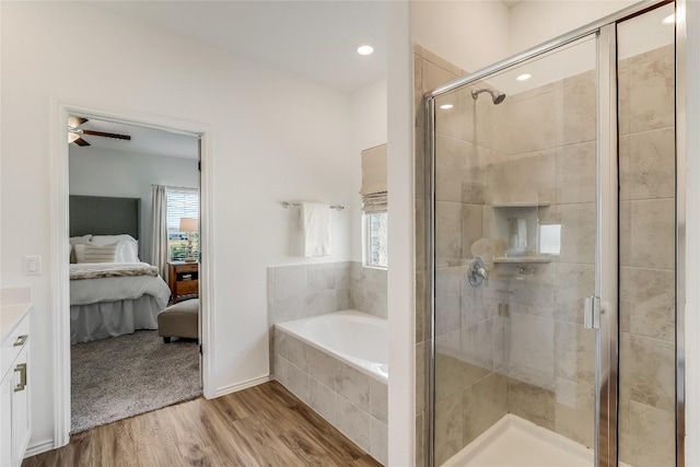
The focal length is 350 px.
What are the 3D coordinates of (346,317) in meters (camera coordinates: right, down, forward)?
(-0.04, 0.78, 3.21)

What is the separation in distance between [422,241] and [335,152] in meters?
2.09

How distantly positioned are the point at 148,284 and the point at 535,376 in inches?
173

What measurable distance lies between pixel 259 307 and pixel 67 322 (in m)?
1.27

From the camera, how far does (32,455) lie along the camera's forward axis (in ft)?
6.56

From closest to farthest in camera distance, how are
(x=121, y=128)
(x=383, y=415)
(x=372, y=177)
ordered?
(x=383, y=415) → (x=372, y=177) → (x=121, y=128)

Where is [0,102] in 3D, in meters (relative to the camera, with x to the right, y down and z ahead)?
(-1.95, -0.73, 1.93)

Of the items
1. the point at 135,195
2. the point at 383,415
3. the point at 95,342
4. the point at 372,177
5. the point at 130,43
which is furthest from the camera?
the point at 135,195

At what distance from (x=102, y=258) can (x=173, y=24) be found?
404 cm

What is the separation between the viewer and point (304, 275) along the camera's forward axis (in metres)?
3.20

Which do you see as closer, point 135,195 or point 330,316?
point 330,316

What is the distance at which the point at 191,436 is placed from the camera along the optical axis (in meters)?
2.18

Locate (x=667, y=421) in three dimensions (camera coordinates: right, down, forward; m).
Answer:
(1.37, 0.81, 1.49)

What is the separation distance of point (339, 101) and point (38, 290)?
277 centimetres

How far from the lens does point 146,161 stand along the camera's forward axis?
19.8ft

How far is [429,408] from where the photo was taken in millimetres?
1586

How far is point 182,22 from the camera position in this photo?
2.38 m

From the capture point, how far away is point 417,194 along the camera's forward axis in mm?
1541

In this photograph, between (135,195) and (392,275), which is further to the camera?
(135,195)

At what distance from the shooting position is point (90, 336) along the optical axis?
395cm

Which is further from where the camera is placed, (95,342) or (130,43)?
(95,342)

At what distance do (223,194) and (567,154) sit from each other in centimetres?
231

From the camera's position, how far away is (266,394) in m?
2.75
